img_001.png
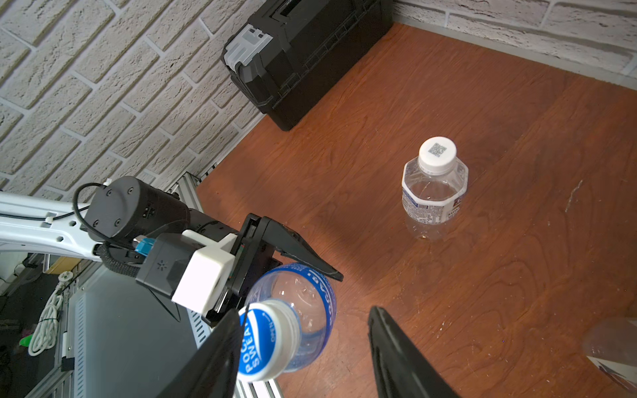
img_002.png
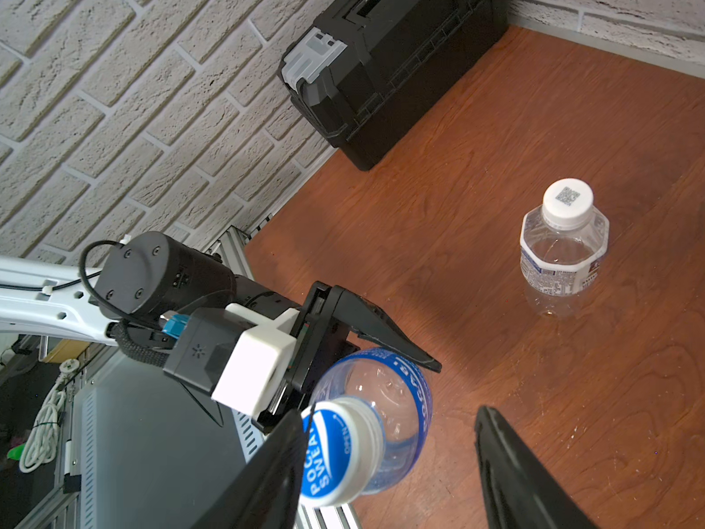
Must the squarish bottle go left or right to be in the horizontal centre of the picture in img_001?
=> Left
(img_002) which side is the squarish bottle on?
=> Right
